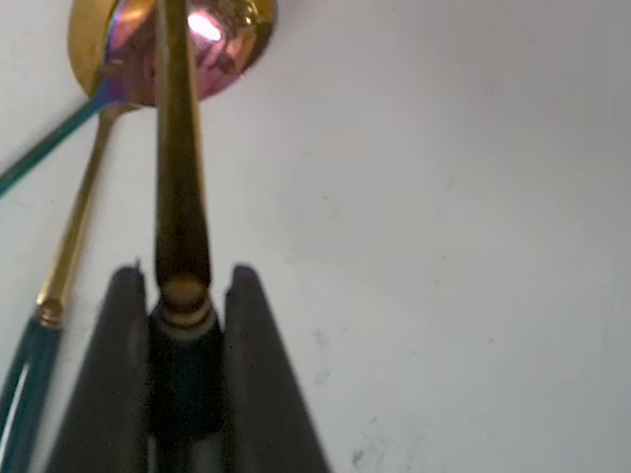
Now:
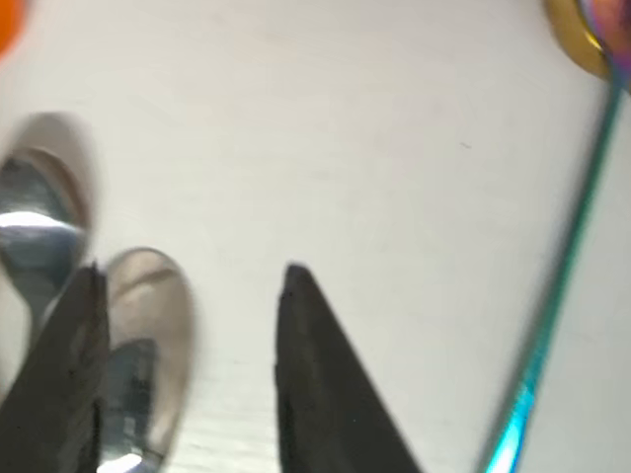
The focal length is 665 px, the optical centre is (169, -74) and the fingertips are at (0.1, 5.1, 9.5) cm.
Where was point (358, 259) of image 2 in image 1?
out of view
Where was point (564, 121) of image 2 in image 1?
[29, 112]
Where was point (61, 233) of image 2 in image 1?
out of view
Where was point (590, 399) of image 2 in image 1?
out of view
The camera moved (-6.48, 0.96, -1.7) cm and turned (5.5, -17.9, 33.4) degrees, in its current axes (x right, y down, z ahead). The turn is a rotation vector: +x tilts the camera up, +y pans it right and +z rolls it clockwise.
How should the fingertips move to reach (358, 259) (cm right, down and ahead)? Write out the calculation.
In image 1: out of view, so can't triangulate
Depth by eye: about 20.9 cm
Right of the camera: about 6.0 cm
Down from the camera: about 9.8 cm
From the fingertips = (right, down, depth) - fingertips = (6.0, 9.8, 20.9) - (0.1, 5.1, 9.5) = (5.9, 4.7, 11.4) cm
Between the fingers? no
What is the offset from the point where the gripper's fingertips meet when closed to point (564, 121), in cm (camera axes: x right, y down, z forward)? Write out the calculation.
In image 1: (29, 112)
Lens distortion: small
With the camera's turn undone = (29, 112) rotated by (-5.5, 17.9, -33.4) degrees = (376, 170)
Disparity in x = 376 - 564 = -188 px
Pixels from centre = 376 - 169 = 207 px
Depth = (focal length * move right - pixels from centre * move ahead) / disparity = (665 * (-6.48) - 207 * (-1.7)) / (-188) = (-4309.2 - (-351.9)) / (-188) = -3957.3 / (-188) = 21.0 cm
Right of the camera: about 12.4 cm
Down from the camera: about 5.8 cm
From the fingertips = (right, down, depth) - fingertips = (12.4, 5.8, 21.0) - (0.1, 5.1, 9.5) = (12.3, 0.7, 11.5) cm
Between the fingers? no
